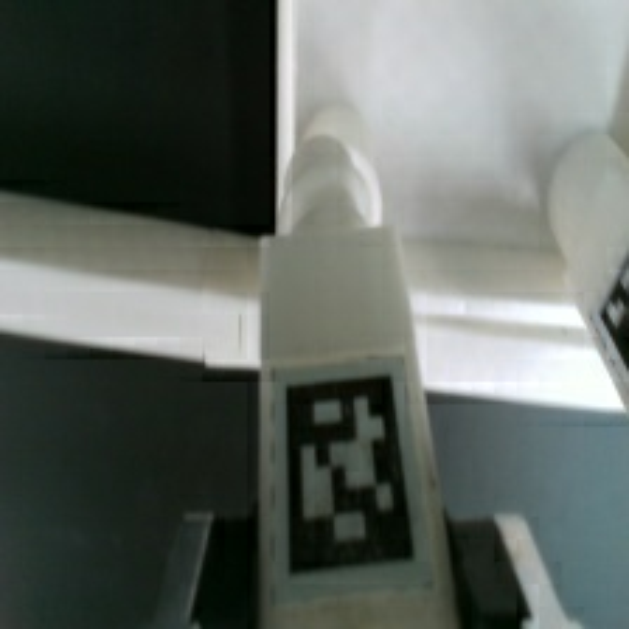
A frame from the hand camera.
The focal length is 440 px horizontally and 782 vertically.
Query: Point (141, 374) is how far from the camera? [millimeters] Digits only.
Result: 235
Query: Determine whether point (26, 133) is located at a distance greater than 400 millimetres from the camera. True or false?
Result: false
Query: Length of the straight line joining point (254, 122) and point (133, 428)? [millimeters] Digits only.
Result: 124
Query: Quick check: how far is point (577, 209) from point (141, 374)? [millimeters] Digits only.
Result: 214
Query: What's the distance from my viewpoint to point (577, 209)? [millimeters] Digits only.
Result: 192
